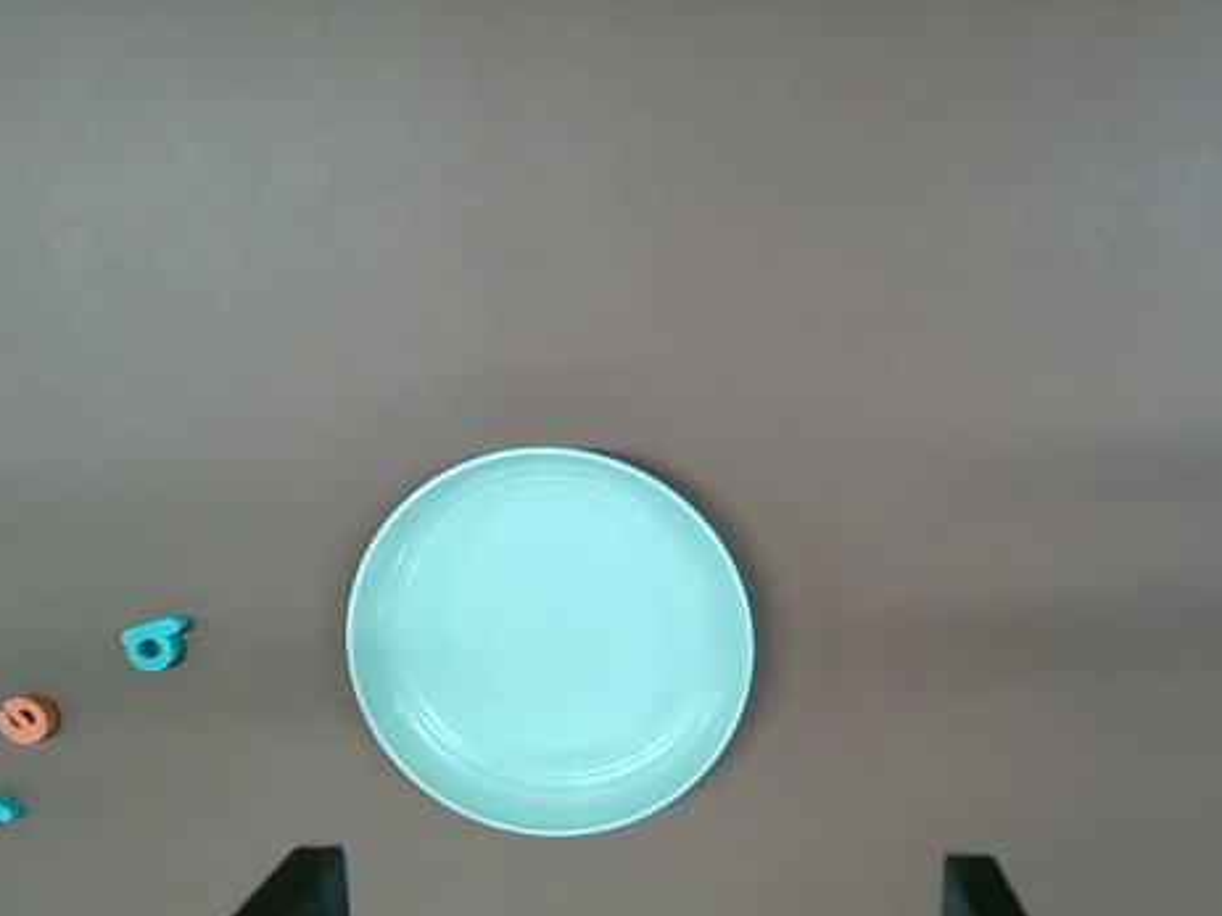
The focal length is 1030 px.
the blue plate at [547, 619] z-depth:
51.6 cm
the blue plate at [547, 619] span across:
19.7 cm
